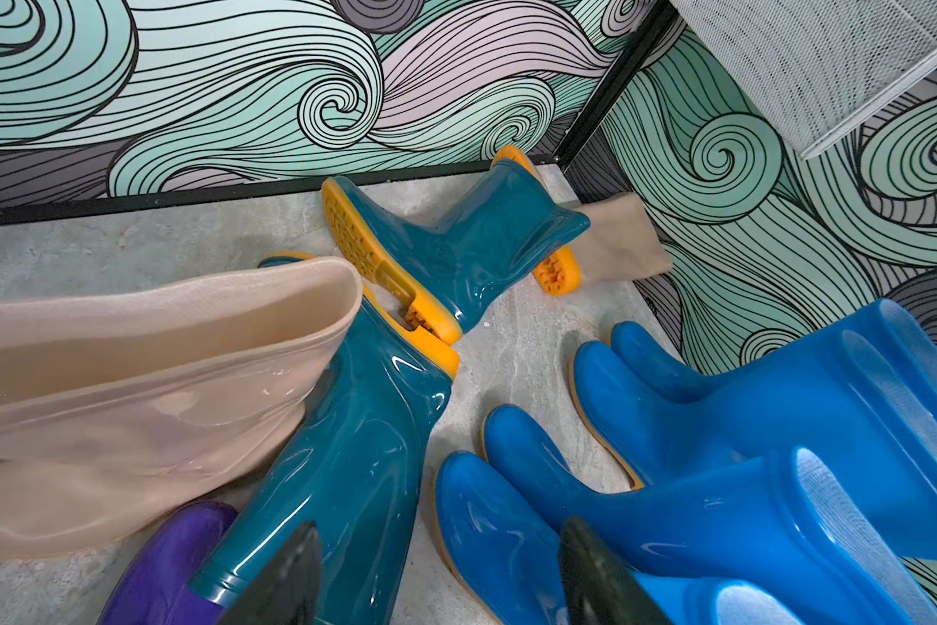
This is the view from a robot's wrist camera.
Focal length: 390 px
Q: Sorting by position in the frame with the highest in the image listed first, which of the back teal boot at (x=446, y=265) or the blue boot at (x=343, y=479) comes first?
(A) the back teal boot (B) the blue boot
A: A
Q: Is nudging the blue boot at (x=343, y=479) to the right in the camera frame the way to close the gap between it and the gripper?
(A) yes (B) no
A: A
